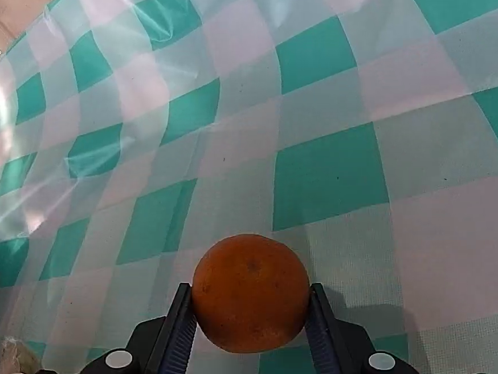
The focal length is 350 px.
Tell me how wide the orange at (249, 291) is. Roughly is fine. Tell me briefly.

The orange at (249, 291) is approximately 38 millimeters in width.

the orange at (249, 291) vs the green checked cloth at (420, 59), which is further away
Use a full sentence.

Checking the orange at (249, 291) against the green checked cloth at (420, 59), the farther from the camera turns out to be the green checked cloth.

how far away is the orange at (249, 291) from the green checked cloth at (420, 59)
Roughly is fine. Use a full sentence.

The vector from the green checked cloth at (420, 59) to the orange at (249, 291) has a length of 172 millimeters.

